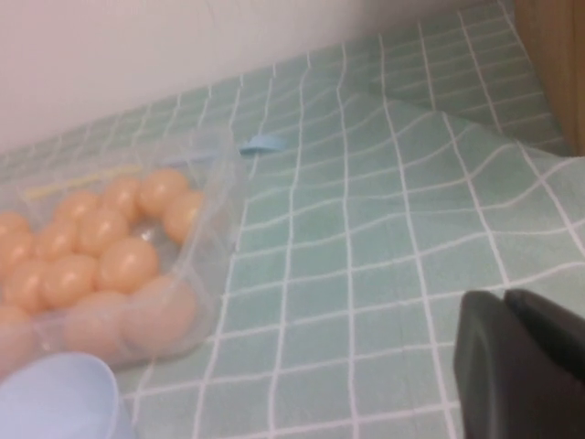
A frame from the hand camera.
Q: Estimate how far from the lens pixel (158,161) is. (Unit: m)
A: 0.530 meters.
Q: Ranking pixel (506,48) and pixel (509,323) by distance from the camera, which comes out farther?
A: Pixel (506,48).
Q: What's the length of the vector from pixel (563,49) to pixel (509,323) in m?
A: 0.313 meters.
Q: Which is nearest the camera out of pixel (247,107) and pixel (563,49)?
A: Pixel (563,49).
